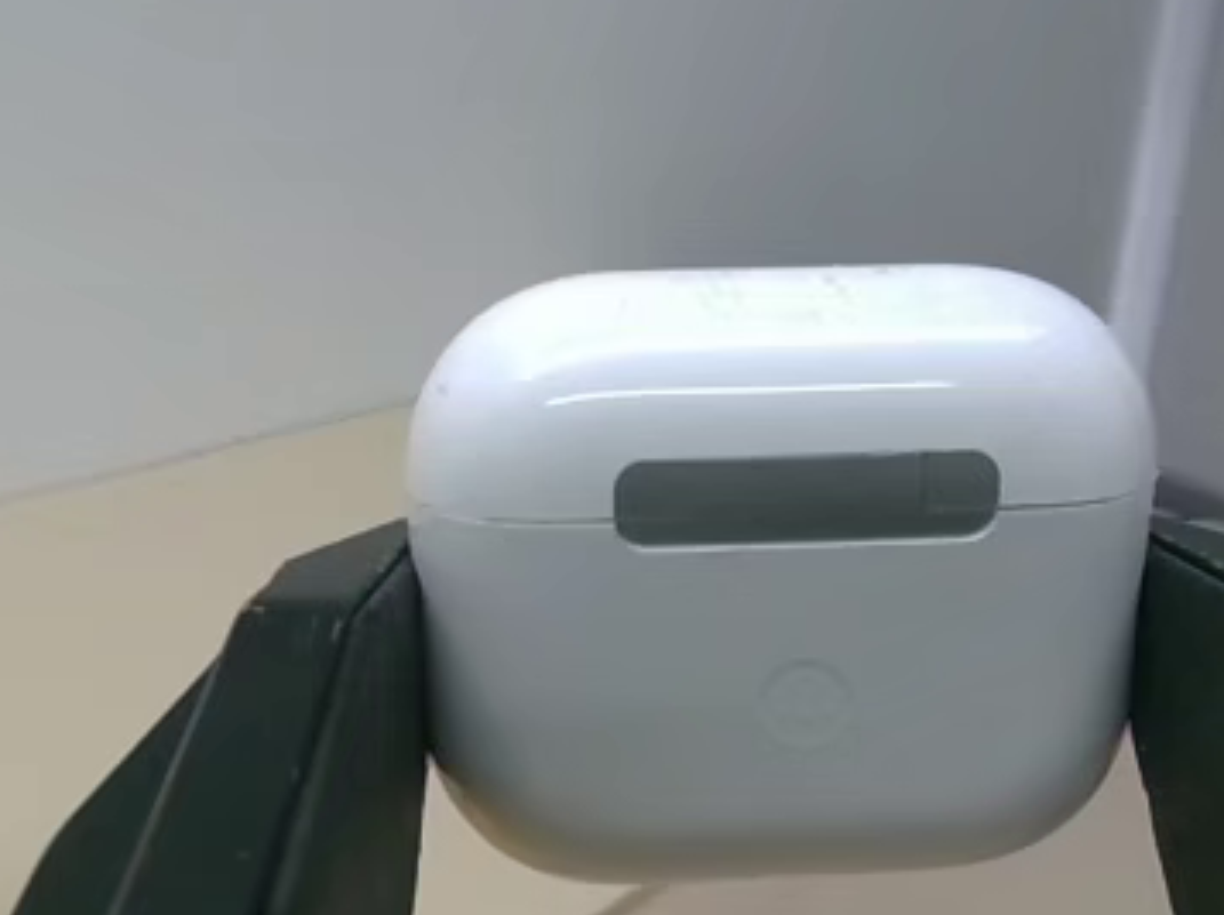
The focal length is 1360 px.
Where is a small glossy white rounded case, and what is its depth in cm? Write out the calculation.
Pixel: (780, 567)
Edges: (424, 584), (1144, 560)
Size in the image = sqrt((1144 - 424)**2 + (584 - 560)**2) = 720 px
Real size ~ 4.7 cm
Depth = focal length * real size / size in the image = 1360 * 4.7 / 720 = 8.9 cm
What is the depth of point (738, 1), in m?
0.845
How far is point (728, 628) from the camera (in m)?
0.087
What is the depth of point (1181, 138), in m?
1.107
